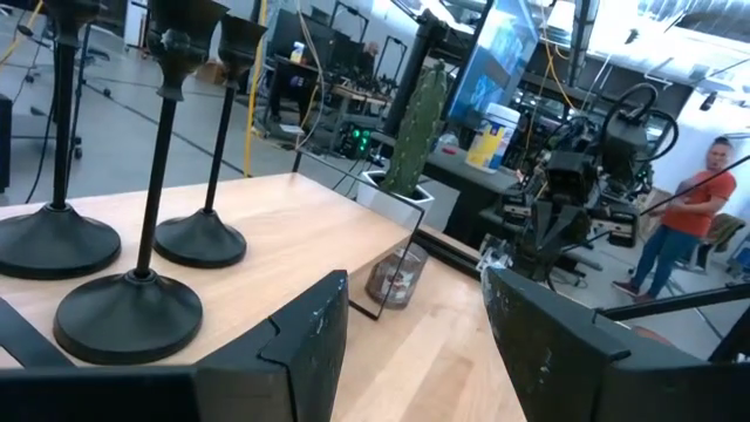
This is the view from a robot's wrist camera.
Report the horizontal and vertical correction that brings the gripper in line with the stem at [155, 176]. Reply in plain English. You'd go 118 mm left and 11 mm up.
how far do the fingers have to go forward to get to the stem at [155, 176]
Reply in plain English. Still 80 mm.
